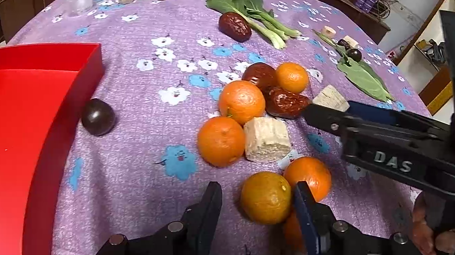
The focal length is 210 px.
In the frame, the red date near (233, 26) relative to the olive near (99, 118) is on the right.
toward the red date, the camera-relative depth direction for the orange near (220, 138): farther
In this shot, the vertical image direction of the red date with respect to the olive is up.
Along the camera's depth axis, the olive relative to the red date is closer.
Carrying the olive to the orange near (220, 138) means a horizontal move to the right in the frame.
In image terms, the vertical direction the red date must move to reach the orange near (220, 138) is down.
